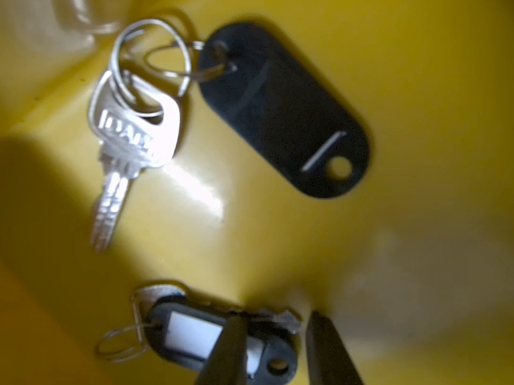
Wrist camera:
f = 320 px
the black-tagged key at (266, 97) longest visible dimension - 50 mm
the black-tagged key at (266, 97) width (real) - 22 mm
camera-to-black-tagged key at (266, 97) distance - 78 mm
